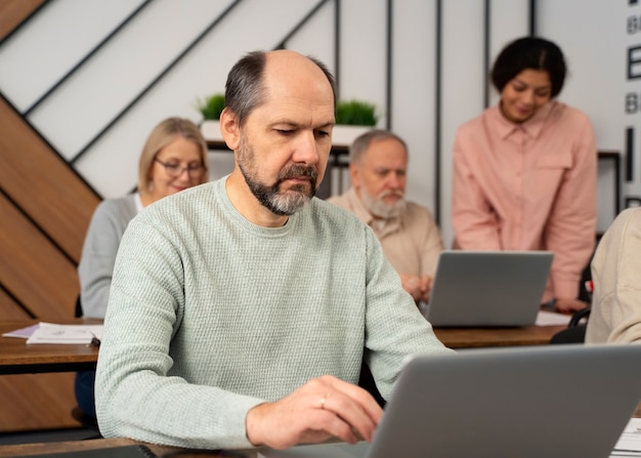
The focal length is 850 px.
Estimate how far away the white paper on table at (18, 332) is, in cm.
227.1
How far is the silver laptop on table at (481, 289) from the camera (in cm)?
240.2
